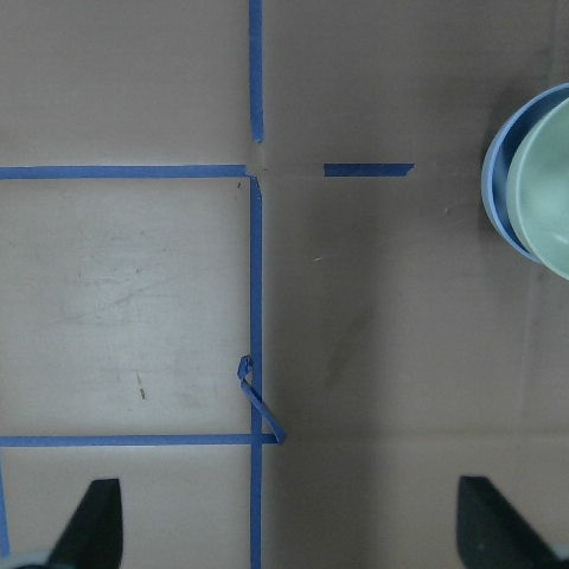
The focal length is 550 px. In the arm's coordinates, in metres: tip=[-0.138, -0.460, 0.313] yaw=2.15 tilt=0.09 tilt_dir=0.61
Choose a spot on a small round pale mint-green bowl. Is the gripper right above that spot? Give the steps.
Small round pale mint-green bowl: at (567, 178)
Spot straight below the gripper: (263, 282)
Error right in the image ≈ 0.247 m
Error up in the image ≈ 0.086 m
Image right, in the arm's axes = (cos(yaw), sin(yaw)) = (cos(2.15), sin(2.15)) = (-0.547, 0.837)
Image up, in the arm's axes = (-sin(yaw), cos(yaw)) = (-0.837, -0.547)
Move = error right * image right + error up * image up = 0.247 * (-0.547, 0.837) + 0.086 * (-0.837, -0.547) = (-0.207, 0.160) m
Goal = tip + move = (-0.138, -0.460) + (-0.207, 0.160) = (-0.345, -0.300) m
Length of the move = sqrt((-0.207)^2 + 0.160^2) = 0.262 m
Lined up (within 0.02 m)? 0.262 >= 0.02, so no
